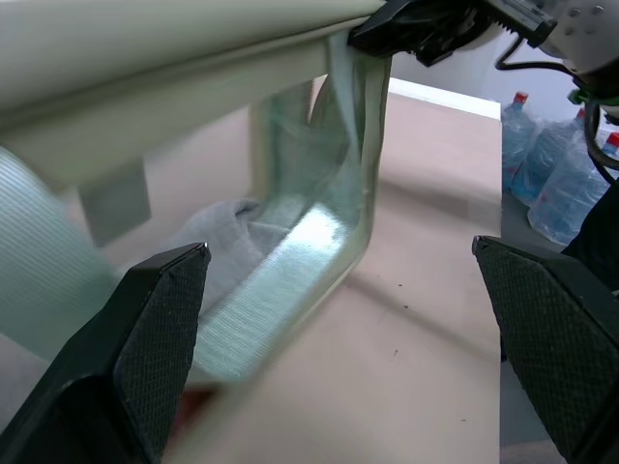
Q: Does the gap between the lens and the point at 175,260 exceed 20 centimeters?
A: no
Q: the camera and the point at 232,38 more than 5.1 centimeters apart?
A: yes
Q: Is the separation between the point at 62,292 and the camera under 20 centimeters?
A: yes
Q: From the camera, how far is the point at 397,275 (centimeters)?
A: about 28.7 centimeters
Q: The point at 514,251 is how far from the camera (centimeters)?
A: about 8.5 centimeters
